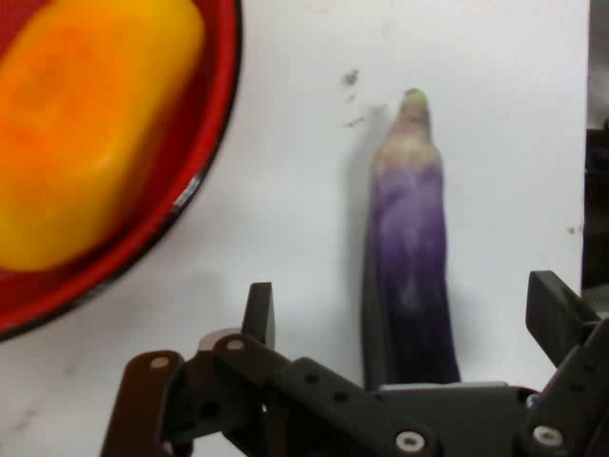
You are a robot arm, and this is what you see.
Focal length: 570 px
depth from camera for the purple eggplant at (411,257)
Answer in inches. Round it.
9 in
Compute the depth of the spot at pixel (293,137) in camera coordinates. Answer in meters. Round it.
0.25 m
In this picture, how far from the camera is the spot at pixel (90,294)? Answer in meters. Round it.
0.21 m
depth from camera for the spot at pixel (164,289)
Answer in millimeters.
235 mm
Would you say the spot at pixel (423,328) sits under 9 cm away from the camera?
No
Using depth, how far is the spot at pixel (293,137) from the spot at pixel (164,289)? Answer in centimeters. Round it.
8 cm
